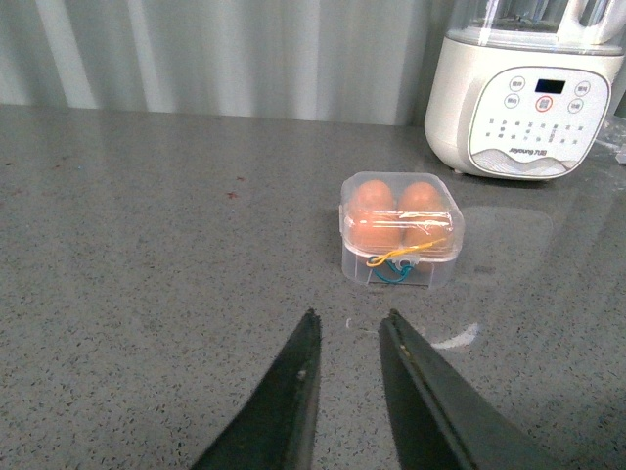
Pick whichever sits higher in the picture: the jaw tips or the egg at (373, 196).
The egg at (373, 196)
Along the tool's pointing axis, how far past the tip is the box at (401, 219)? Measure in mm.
200 millimeters
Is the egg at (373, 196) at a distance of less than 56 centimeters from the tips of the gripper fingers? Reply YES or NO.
YES
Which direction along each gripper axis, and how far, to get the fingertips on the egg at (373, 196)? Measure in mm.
45 millimeters right, then 69 millimeters down, then 241 millimeters forward
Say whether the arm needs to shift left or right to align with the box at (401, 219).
Right
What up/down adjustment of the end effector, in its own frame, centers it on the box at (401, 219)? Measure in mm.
71 millimeters down
